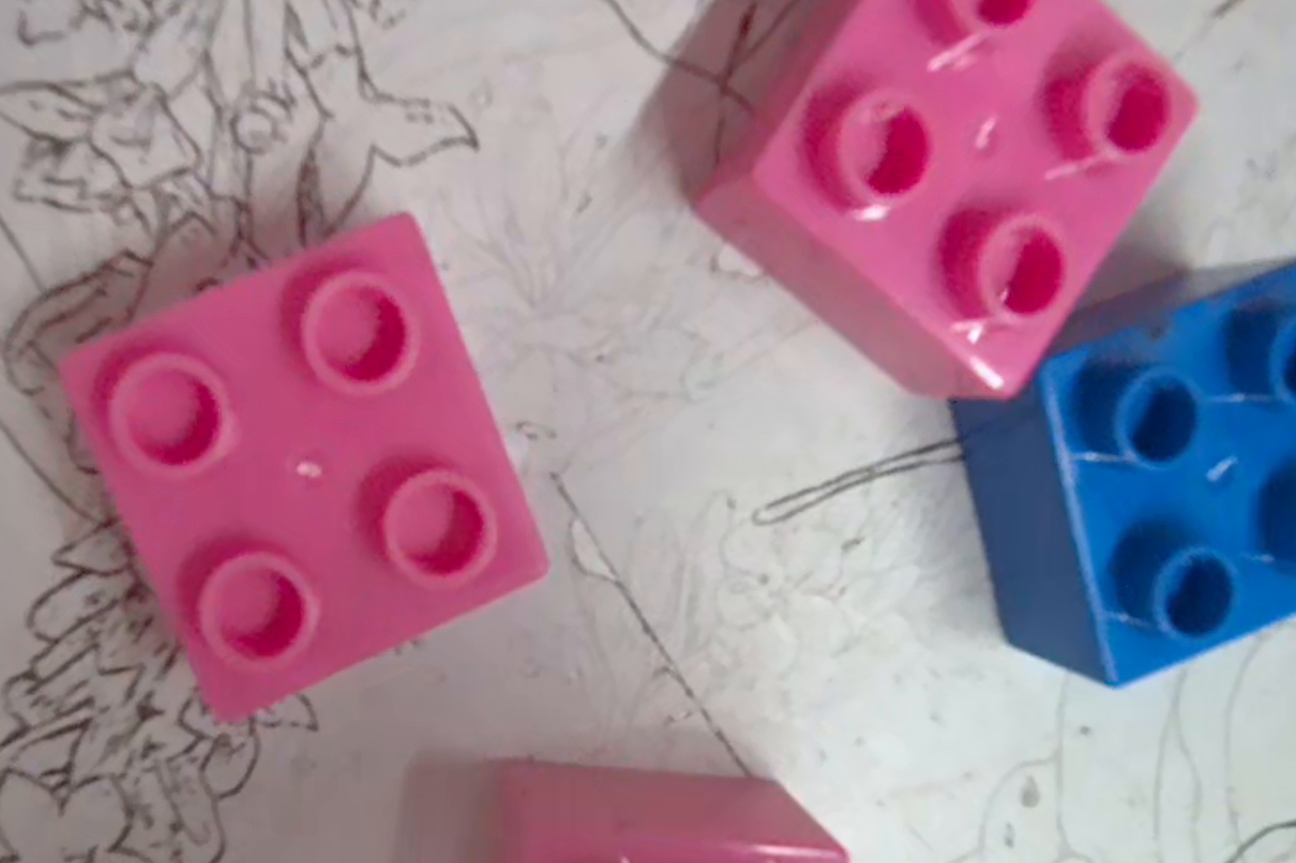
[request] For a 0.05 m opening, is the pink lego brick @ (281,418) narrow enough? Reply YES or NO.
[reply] YES.
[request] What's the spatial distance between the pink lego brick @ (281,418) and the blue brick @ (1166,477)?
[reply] 0.08 m.
